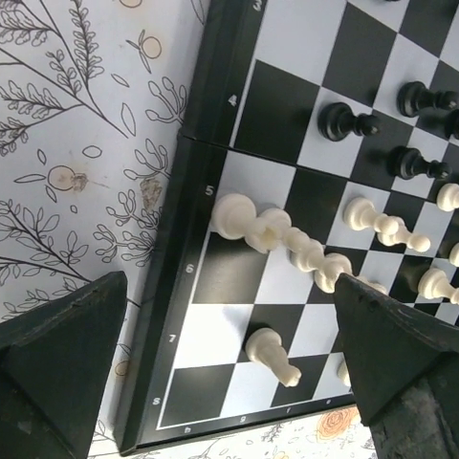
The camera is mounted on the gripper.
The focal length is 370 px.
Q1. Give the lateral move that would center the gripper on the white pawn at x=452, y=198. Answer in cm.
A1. right 12.6

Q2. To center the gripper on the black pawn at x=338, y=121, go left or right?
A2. right

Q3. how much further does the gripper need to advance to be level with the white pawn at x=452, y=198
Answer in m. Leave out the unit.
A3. 0.068

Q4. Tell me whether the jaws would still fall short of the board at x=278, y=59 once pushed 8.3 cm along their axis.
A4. No.

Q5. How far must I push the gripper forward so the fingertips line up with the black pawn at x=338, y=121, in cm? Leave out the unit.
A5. 5.1

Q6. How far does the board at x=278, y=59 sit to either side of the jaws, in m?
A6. right 0.019

